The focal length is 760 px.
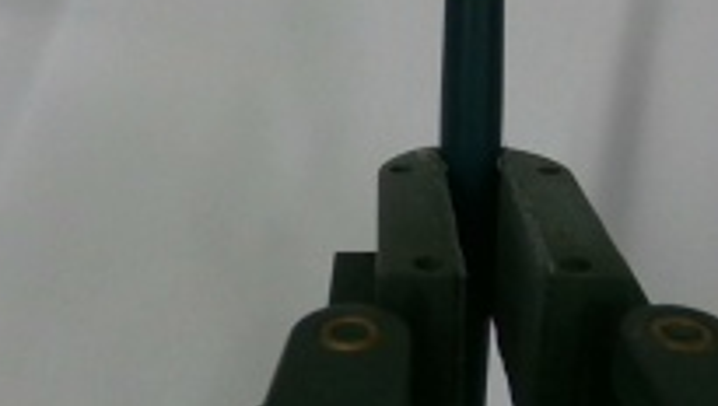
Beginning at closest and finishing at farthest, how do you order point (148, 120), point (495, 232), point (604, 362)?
point (604, 362) < point (495, 232) < point (148, 120)

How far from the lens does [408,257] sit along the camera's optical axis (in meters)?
0.08

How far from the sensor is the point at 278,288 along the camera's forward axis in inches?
6.67

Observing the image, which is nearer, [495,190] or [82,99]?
[495,190]

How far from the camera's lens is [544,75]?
0.17m

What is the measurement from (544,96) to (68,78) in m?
0.12

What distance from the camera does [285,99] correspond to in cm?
18.2

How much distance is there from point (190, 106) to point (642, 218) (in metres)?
0.11

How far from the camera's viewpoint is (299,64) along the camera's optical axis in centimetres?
18.4

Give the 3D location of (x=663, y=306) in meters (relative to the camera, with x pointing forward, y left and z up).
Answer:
(0.070, -0.029, -0.010)

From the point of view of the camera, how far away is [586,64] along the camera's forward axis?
167 millimetres

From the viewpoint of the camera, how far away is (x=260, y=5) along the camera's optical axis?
7.51 inches

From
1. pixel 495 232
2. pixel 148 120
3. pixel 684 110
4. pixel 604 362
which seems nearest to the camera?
pixel 604 362

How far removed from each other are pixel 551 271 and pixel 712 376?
0.054 ft

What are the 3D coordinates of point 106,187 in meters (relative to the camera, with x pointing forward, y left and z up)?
(0.187, 0.060, 0.004)

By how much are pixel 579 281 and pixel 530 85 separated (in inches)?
4.14

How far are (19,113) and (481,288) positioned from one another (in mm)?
149

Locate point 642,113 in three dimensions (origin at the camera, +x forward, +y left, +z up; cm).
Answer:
(16.1, -6.2, 1.9)

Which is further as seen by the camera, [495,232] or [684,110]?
[684,110]

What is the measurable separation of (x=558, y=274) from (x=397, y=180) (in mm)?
26

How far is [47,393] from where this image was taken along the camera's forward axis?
0.575ft

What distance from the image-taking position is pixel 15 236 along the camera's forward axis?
18.9 centimetres

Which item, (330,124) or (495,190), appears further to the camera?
(330,124)
